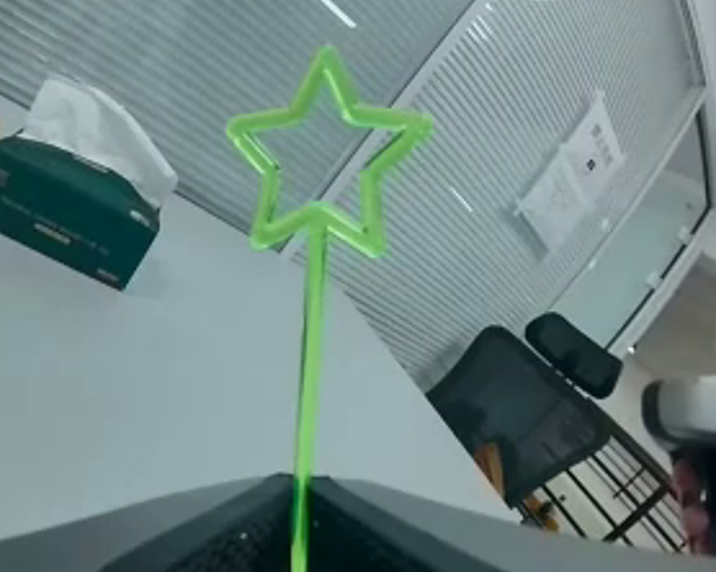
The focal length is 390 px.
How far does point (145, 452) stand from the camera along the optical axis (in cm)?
20.5

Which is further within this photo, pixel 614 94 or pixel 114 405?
pixel 614 94

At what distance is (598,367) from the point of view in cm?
119.0

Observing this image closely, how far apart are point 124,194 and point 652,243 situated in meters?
2.31

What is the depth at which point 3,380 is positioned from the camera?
16.2 centimetres

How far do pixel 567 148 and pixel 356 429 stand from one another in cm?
112.8

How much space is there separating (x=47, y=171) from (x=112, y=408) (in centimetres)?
19.7

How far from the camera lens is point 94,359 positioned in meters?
0.23

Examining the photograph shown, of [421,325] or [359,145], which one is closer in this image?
[359,145]

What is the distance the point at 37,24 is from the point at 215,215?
0.51 metres

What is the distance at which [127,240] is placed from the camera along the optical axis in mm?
298

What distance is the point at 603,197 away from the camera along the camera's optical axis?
4.427 feet

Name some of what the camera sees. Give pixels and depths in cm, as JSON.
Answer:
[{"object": "thin green star stick", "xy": [323, 186], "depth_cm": 86.5}]

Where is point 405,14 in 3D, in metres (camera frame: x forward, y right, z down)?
(0.751, 0.118, -0.581)

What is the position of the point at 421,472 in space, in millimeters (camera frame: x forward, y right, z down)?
(444, 80, 222)

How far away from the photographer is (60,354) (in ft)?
0.69

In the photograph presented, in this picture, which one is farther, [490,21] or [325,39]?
[490,21]

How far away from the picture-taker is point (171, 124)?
66.0cm
